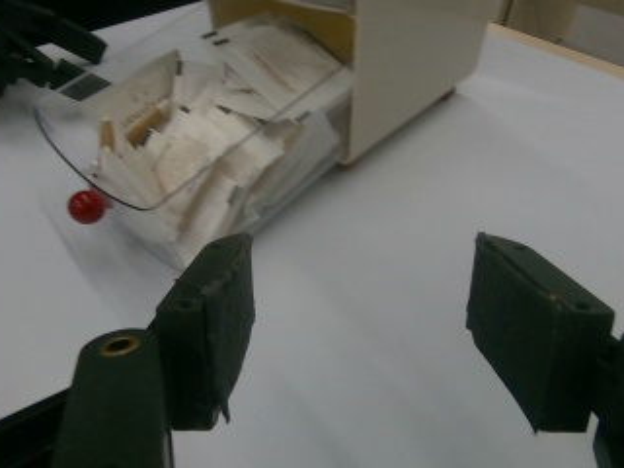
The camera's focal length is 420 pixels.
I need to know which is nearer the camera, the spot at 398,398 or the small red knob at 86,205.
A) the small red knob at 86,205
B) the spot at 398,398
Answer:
B)
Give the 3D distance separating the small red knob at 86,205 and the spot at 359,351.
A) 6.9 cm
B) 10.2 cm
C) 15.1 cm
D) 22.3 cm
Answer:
C)
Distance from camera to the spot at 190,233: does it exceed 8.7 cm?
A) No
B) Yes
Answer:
B)
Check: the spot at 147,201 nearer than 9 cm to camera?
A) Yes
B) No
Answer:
B)
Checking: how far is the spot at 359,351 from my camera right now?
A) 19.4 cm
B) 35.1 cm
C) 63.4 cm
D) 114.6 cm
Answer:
A)
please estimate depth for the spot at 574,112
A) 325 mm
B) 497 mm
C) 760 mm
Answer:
A)
